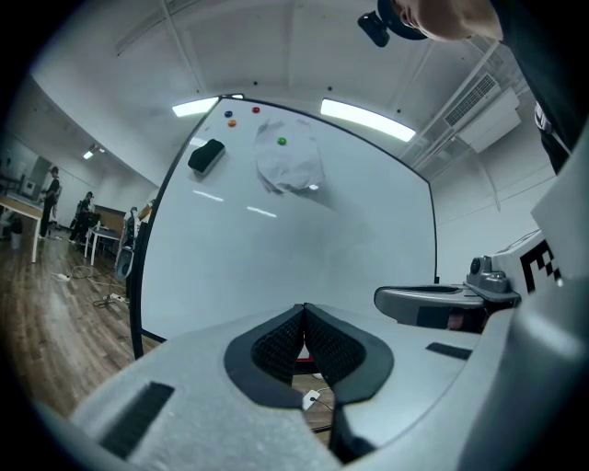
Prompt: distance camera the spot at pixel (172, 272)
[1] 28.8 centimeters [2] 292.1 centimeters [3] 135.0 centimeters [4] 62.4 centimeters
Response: 1

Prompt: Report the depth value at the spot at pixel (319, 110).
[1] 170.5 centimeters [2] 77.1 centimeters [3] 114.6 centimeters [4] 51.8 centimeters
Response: 3

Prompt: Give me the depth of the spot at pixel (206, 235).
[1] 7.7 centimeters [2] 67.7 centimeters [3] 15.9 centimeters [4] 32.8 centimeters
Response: 4

